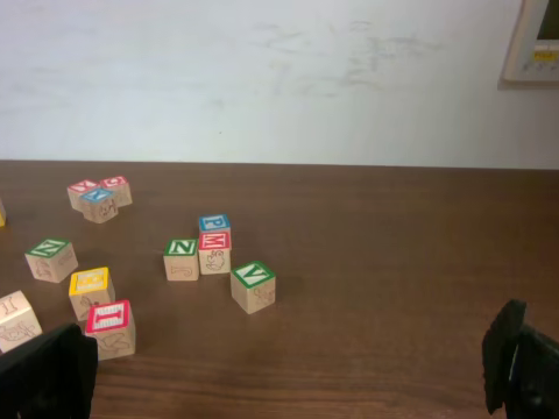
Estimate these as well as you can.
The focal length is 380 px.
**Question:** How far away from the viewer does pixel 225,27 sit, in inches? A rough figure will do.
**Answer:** about 21 inches

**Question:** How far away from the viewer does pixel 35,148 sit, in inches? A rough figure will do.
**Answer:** about 24 inches

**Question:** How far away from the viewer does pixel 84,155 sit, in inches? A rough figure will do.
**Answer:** about 24 inches

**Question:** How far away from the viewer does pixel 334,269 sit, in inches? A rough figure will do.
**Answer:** about 15 inches

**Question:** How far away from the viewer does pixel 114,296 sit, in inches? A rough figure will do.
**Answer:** about 13 inches

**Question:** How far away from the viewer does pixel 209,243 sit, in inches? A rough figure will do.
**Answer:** about 15 inches

